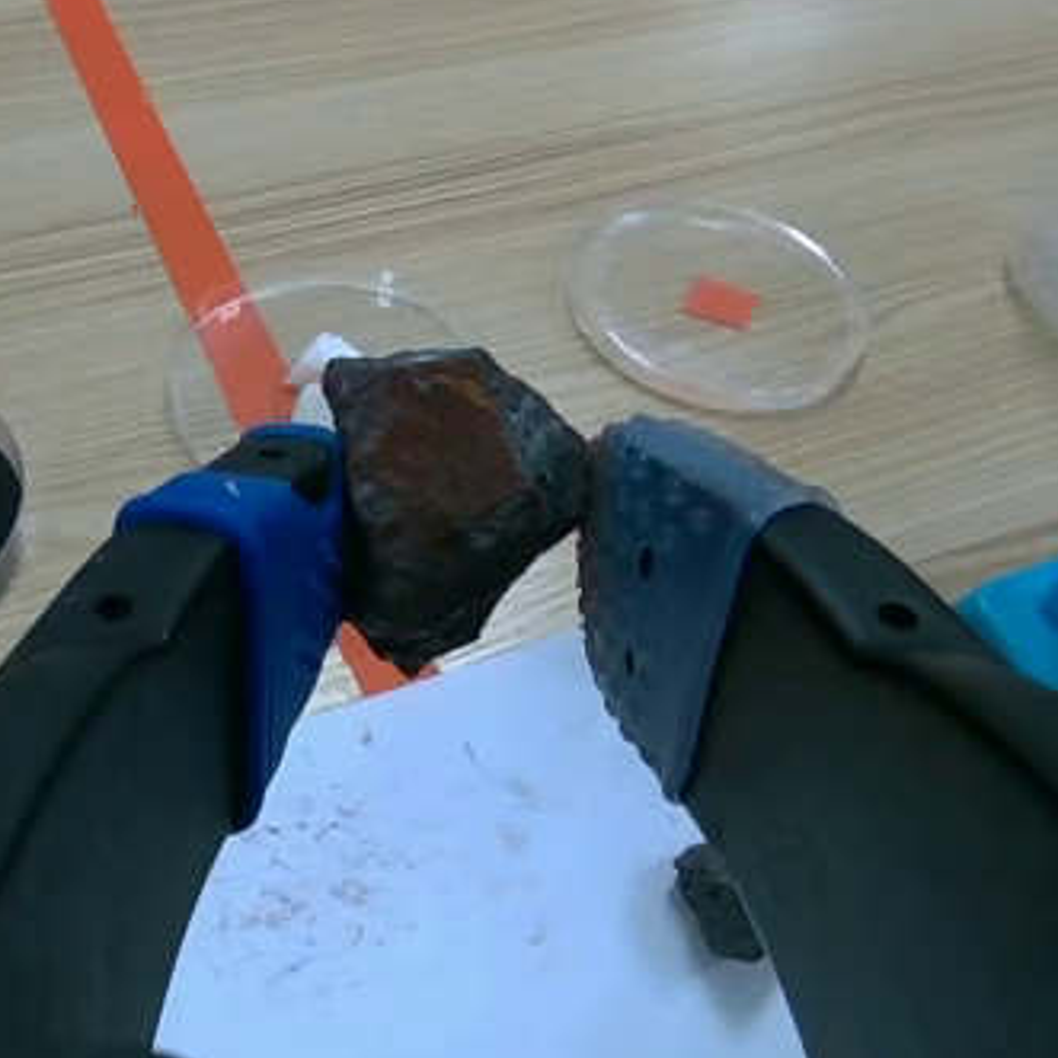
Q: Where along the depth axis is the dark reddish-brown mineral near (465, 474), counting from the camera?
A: 123 mm.
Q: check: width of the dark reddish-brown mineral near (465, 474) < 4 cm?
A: Yes.
